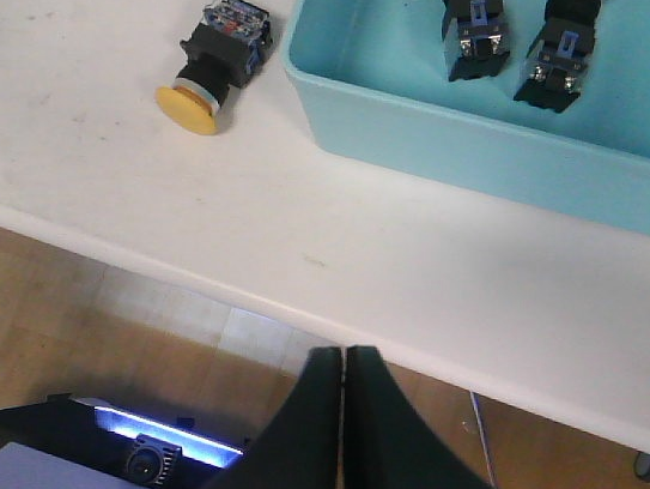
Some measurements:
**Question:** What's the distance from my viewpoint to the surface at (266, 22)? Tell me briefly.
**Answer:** I'd say 14.0 in.

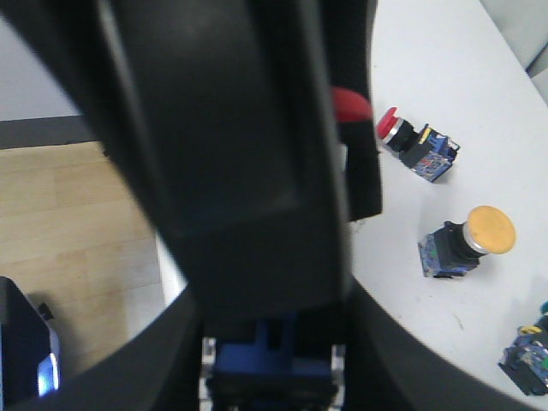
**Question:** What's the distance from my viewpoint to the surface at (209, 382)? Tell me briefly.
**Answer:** I'd say 3.5 in.

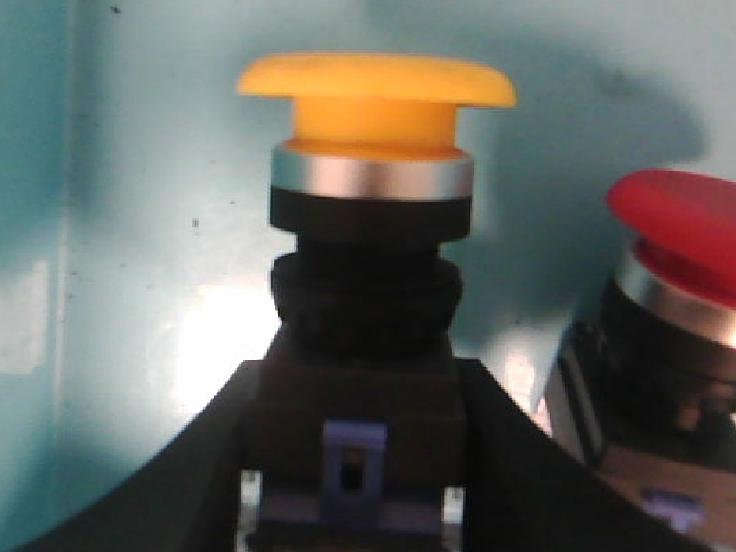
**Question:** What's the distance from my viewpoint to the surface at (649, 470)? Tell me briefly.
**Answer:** I'd say 4.2 in.

